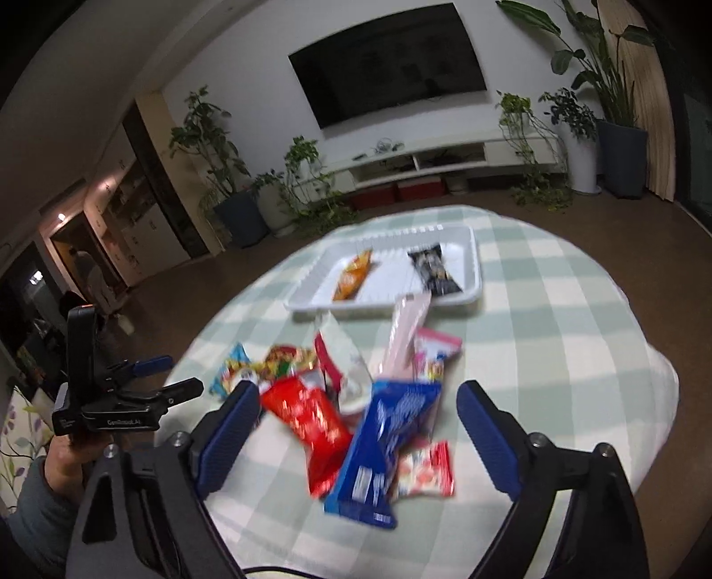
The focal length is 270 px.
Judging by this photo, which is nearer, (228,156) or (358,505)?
(358,505)

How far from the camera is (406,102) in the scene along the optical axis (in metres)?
1.582

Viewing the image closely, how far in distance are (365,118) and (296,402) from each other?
86.44 inches

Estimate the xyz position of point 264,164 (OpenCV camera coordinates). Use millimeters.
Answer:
(-840, -1306, 2142)

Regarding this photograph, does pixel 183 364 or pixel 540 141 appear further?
pixel 540 141

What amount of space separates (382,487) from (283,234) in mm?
2376

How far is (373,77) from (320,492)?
227.7cm

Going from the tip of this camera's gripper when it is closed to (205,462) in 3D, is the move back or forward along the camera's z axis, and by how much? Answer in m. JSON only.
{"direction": "back", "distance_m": 0.068}

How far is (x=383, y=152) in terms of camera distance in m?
1.792

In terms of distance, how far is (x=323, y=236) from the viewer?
1.946 metres

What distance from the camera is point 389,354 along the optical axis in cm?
26.9

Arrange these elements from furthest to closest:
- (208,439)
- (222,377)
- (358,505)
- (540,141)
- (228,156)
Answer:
(228,156) > (540,141) > (222,377) > (358,505) > (208,439)

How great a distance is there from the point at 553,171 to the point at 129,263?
5.511 m

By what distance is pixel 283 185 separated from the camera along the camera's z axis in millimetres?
2054

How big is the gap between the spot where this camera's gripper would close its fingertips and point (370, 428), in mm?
73

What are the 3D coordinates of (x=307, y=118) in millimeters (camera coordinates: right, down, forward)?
(-405, -1550, 1820)

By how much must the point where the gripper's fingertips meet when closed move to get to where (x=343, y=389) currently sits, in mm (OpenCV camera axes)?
(-13, 34, 100)

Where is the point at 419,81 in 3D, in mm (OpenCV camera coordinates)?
(460, -1646, 1439)

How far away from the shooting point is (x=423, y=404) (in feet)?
0.614

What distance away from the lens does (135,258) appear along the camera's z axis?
10.452ft

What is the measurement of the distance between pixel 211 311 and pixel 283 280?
58.54 inches

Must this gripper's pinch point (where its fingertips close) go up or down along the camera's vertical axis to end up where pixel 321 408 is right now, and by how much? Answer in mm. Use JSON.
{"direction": "down", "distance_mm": 46}

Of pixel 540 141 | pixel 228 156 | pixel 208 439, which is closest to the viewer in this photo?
pixel 208 439

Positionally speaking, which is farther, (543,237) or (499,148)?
(499,148)

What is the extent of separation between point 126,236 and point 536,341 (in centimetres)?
470.0

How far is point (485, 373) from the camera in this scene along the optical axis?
0.233m

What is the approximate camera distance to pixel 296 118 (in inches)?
72.09
